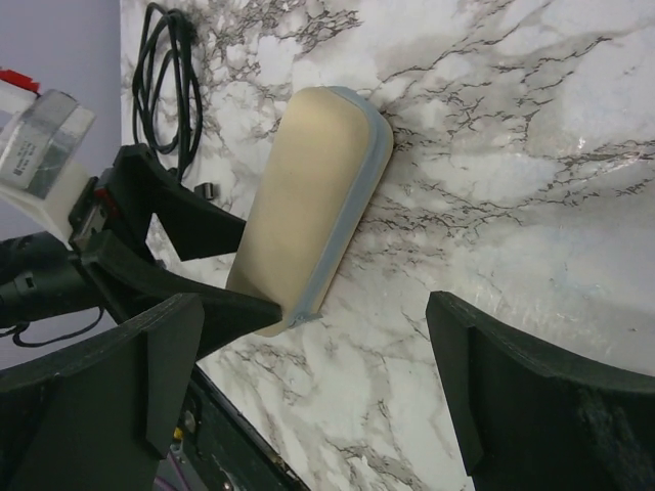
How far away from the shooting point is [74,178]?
22.3 cm

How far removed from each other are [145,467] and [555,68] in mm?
220

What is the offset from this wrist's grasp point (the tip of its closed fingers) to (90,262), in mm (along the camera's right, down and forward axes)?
(-109, -13, 42)

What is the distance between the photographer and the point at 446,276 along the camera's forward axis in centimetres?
23.3

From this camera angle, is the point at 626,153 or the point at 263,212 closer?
the point at 626,153

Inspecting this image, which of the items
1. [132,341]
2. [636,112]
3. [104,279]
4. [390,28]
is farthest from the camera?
[390,28]

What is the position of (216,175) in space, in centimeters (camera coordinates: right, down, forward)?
(-12.3, -7.8, 43.3)

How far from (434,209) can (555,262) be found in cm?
7.2

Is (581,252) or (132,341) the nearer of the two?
(132,341)

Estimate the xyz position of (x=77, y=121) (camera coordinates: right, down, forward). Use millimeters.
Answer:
(-125, -62, 196)

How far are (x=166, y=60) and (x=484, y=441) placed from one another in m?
0.550

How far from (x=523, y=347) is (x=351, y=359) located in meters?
0.222

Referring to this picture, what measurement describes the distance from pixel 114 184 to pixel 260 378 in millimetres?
238

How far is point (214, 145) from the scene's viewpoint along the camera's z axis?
43.1 cm

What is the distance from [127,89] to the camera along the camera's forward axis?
0.635 meters

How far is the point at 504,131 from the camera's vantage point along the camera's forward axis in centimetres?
20.1

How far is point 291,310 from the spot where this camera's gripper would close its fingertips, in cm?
13.3

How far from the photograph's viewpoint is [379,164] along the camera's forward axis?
242 millimetres

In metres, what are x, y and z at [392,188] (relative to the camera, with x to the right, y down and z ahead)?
(0.040, -0.038, 0.257)

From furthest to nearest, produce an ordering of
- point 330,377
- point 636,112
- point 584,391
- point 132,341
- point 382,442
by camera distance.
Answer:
point 330,377 → point 382,442 → point 636,112 → point 132,341 → point 584,391

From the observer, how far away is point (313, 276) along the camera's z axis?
10.58 inches

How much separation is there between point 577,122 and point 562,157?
0.052 ft

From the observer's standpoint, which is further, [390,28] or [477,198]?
[390,28]

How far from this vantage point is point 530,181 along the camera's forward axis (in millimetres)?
194

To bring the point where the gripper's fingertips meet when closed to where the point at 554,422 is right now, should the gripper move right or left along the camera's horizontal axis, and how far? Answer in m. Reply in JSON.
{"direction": "right", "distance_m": 0.043}

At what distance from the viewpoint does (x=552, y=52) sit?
18.2cm

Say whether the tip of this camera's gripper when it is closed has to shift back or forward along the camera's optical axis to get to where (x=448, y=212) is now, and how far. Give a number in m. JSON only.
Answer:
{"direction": "forward", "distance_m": 0.080}
